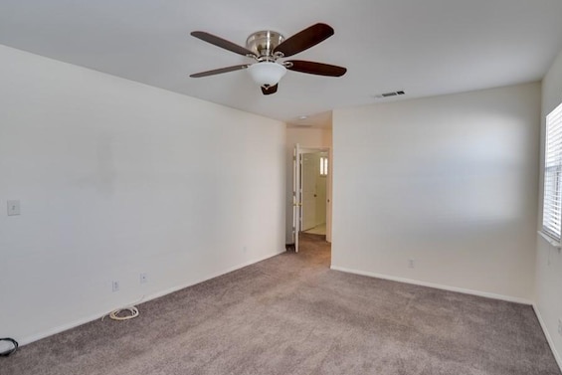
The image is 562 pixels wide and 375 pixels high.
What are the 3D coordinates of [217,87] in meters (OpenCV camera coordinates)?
(-0.75, -1.18, 3.52)

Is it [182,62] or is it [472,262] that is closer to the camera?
[182,62]

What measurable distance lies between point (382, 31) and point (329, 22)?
1.41ft

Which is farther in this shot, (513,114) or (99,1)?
(513,114)

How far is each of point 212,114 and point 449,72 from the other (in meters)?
2.96

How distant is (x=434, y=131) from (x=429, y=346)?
2.65m

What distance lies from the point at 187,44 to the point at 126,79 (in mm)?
1280

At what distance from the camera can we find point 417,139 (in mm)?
4133

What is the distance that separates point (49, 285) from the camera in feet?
8.89

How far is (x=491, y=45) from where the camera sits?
2.44 metres

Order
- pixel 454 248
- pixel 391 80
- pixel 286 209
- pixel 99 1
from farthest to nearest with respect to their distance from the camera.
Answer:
1. pixel 286 209
2. pixel 454 248
3. pixel 391 80
4. pixel 99 1

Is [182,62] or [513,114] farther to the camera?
[513,114]

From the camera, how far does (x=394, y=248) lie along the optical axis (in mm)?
4336

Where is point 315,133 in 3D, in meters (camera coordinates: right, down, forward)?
(0.78, -1.21, 6.75)

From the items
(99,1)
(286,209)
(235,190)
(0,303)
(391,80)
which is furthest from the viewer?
(286,209)

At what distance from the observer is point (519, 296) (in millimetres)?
3519

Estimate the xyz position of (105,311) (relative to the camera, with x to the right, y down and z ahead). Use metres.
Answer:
(-1.84, 1.30, 3.11)

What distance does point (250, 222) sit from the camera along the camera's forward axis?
501 centimetres

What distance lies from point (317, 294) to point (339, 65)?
104 inches

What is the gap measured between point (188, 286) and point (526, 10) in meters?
4.22

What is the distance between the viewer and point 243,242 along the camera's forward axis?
4874mm

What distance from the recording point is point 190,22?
2077mm

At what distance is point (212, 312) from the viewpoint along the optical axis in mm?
3192
